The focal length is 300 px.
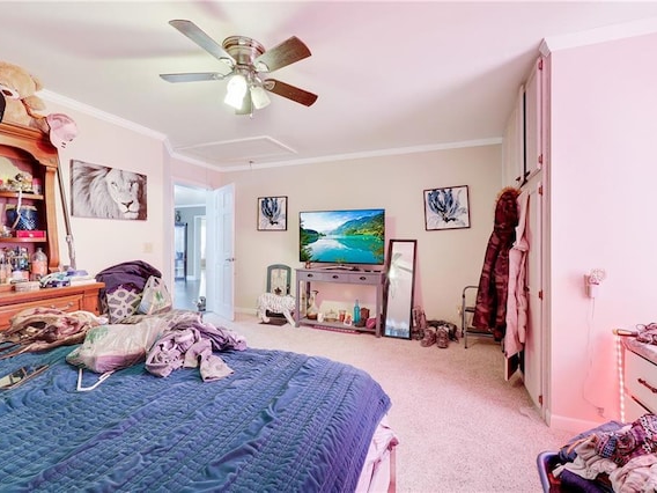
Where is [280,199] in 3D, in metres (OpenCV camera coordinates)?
(-0.76, -0.75, 4.86)

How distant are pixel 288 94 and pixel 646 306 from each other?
8.46ft

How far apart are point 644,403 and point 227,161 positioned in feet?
17.0

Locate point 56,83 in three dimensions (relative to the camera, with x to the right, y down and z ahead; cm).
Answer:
(-220, -132, 251)

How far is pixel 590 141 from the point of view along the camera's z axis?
5.99ft

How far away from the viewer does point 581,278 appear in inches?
73.2

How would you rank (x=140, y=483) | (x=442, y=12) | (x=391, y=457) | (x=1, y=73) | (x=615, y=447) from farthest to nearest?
(x=1, y=73)
(x=442, y=12)
(x=391, y=457)
(x=615, y=447)
(x=140, y=483)

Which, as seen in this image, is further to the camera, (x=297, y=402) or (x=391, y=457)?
(x=391, y=457)

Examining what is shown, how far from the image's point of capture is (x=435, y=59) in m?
2.10

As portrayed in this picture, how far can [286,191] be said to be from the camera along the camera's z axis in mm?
4842

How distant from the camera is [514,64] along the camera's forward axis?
7.09 feet

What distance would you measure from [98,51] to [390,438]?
2886 millimetres

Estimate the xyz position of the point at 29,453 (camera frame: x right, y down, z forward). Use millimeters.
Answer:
(-745, 515, 774)

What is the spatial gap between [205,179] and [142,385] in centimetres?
436

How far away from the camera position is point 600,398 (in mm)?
1843

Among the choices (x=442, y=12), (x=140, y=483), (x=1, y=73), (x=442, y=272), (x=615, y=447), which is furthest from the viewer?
(x=442, y=272)

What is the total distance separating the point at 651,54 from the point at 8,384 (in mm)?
3450

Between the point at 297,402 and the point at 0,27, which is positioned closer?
the point at 297,402

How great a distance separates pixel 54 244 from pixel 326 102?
2.61m

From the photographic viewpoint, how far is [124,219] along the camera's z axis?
129 inches

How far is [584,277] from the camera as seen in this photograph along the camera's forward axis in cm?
185

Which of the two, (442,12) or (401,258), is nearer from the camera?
(442,12)

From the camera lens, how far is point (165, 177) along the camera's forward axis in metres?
3.93
